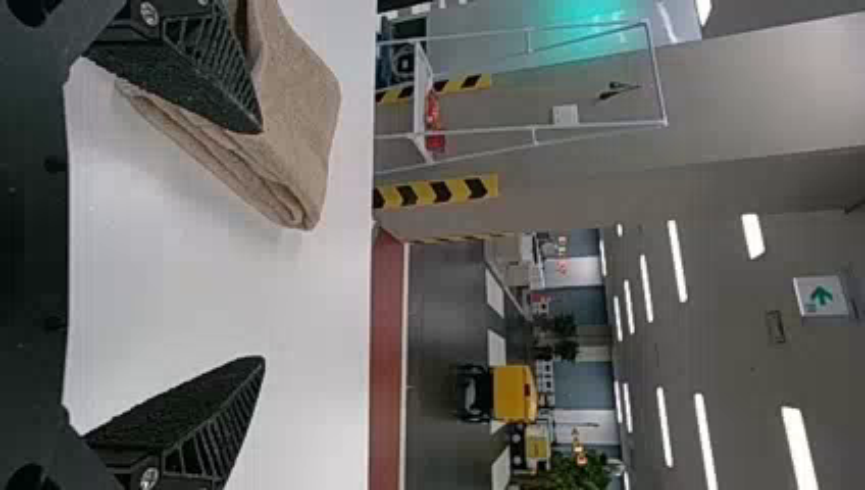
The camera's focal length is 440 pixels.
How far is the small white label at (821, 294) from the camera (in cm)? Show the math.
True size: about 22.8 cm
Opposite edges: (821, 276), (821, 315)
Size in the image = 315 - 276 = 39 px
Depth = focal length * true size / size in the image = 440 * 22.8 / 39 = 257.2 cm
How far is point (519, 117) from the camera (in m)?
2.363
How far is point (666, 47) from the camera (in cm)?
226.4
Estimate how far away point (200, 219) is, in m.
0.348
